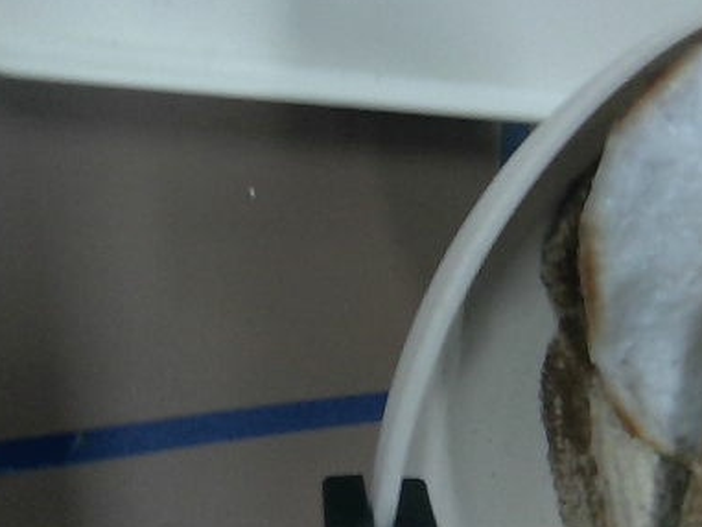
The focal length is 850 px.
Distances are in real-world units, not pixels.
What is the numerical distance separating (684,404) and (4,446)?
0.184m

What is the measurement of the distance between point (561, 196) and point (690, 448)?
0.212 feet

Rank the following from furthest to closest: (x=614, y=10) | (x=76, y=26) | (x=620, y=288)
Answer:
1. (x=614, y=10)
2. (x=76, y=26)
3. (x=620, y=288)

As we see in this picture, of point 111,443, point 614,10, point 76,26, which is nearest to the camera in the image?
point 76,26

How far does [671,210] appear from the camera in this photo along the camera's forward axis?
0.198 metres

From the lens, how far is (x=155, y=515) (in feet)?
0.875

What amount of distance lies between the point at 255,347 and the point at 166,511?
5.8 centimetres

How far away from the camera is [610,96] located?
198 millimetres

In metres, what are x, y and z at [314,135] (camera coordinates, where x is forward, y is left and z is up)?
(0.257, 0.011, 0.039)

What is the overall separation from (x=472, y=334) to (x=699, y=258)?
5.4 centimetres

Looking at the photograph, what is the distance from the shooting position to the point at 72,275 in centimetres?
24.3

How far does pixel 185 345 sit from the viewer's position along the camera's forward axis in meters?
0.258

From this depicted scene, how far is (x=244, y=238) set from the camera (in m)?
0.257

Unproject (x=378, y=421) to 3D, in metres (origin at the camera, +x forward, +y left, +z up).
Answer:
(0.285, -0.009, -0.052)

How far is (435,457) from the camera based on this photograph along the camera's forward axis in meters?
0.205

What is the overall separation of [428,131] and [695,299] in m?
0.101

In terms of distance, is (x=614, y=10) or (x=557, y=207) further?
(x=614, y=10)

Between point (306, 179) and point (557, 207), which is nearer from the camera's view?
point (557, 207)

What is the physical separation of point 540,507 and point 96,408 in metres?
0.130

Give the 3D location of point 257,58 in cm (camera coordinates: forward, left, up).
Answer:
(24.2, 2.7, 5.9)

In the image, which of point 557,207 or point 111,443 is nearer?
point 557,207

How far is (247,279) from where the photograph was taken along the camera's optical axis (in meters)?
0.260

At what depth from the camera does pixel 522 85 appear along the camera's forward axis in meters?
0.272
